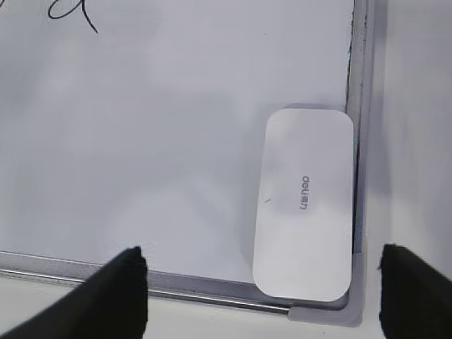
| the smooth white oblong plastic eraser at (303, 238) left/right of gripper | Right. |
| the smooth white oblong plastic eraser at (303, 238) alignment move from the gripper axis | Right 29 millimetres, down 67 millimetres. |
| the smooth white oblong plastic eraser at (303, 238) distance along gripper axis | 125 millimetres. |
